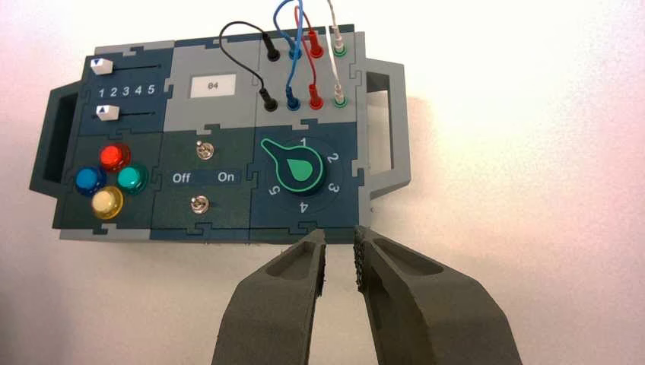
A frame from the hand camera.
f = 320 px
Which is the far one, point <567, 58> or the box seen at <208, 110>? point <567, 58>
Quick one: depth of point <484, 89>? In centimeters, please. 38.9 cm
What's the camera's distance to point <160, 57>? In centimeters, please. 35.6 cm
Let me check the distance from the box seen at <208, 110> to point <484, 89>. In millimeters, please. 321 mm
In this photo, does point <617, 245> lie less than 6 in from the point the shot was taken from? no
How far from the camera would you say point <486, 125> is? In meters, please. 0.379 m
